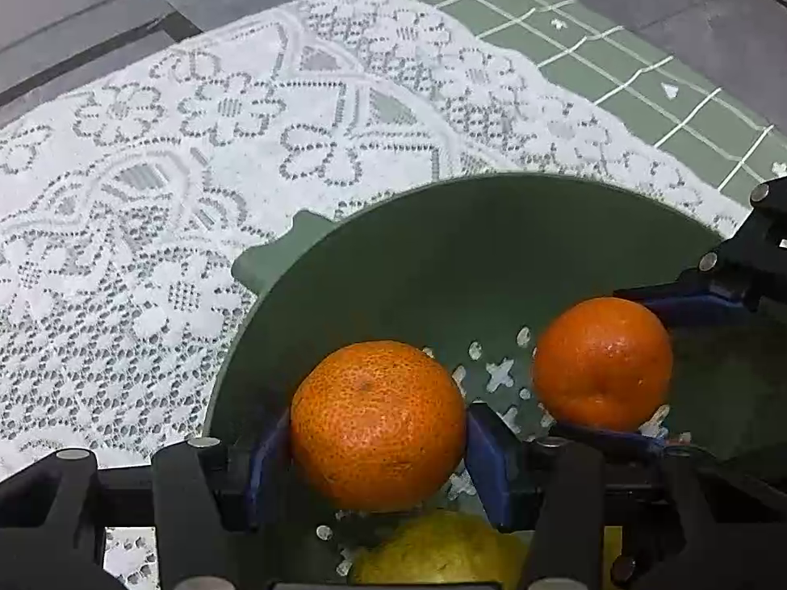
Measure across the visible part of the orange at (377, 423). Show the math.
True span ≈ 4.2 cm
Endpoints: (377, 341), (377, 511)
Span in the image = 511 - 341 = 170 px
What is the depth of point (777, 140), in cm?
35.4
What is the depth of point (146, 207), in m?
0.29
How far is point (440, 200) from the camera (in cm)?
19.5
